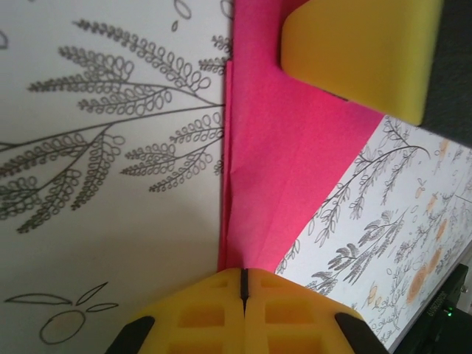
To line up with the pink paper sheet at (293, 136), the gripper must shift right.
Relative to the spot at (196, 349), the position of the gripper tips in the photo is higher.
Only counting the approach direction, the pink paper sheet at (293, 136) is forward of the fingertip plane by 18 mm.
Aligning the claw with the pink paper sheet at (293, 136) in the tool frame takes 16 mm right and 44 mm up.
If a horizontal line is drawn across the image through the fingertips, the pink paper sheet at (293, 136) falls above it.
